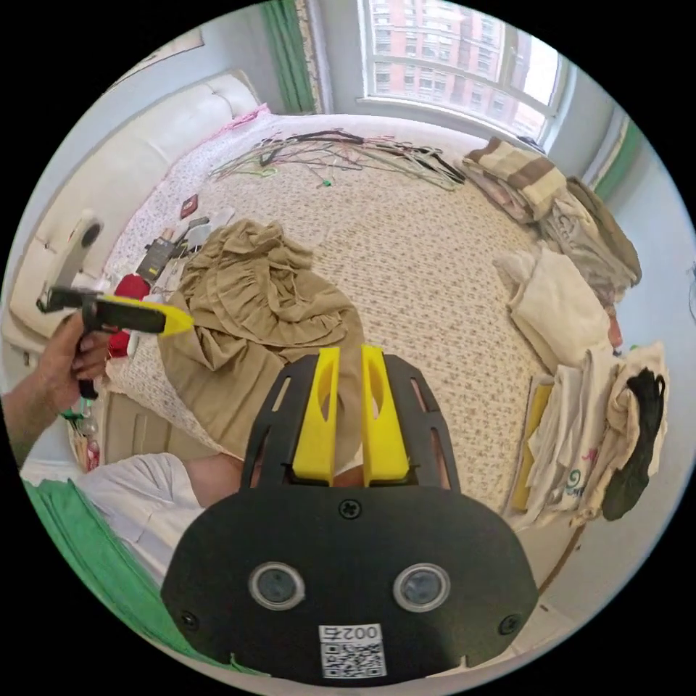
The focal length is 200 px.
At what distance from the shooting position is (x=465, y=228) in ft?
1.814

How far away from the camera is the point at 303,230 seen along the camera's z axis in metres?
0.570

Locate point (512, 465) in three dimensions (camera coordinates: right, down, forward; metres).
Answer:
(0.412, 0.282, 0.374)

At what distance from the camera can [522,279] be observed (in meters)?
0.425

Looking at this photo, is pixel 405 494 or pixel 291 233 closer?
pixel 405 494

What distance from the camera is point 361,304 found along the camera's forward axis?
0.481m

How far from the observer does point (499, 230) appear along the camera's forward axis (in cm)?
55.2

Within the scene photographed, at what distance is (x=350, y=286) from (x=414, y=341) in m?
0.210

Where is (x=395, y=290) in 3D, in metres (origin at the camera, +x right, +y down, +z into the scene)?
(0.112, -0.160, 0.492)

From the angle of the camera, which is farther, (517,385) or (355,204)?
(355,204)

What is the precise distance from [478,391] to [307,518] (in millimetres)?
493

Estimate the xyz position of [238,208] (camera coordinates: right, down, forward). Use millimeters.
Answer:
(-456, -587, 625)

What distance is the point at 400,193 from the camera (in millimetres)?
593

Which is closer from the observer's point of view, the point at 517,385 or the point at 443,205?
the point at 517,385

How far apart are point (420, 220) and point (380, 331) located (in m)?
0.427

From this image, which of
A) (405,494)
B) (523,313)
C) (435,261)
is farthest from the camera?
(435,261)

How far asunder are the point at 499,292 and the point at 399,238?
335 mm

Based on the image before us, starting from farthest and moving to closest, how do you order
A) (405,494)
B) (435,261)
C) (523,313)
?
1. (435,261)
2. (523,313)
3. (405,494)

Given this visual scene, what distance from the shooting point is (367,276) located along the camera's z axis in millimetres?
506

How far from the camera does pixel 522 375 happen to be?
421mm

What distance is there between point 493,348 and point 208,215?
1147 mm

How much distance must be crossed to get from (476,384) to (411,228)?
49.3 cm

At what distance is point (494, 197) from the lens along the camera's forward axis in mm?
561
